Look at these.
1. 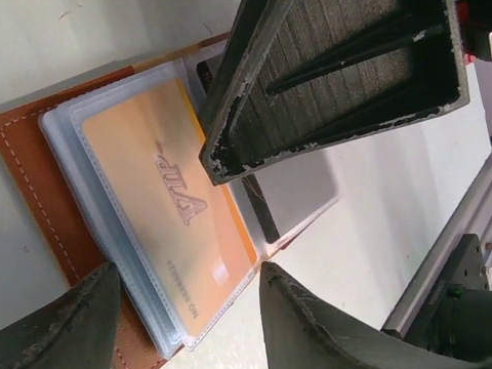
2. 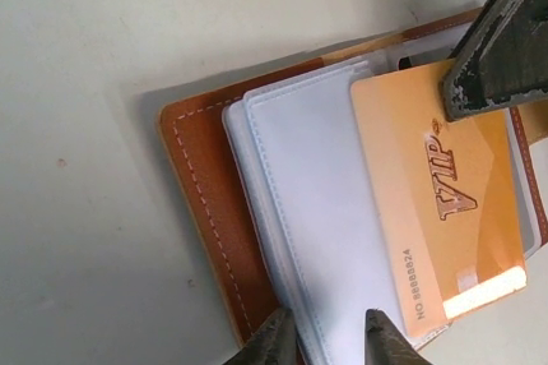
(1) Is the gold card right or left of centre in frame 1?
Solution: Left.
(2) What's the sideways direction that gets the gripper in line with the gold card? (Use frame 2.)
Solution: Right.
